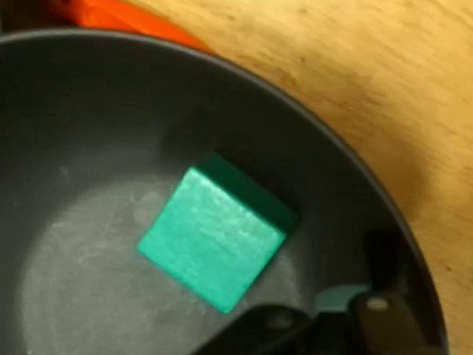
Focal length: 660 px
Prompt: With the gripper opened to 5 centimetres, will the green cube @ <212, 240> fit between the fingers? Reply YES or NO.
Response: YES

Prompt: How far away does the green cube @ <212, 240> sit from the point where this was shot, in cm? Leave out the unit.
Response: 20

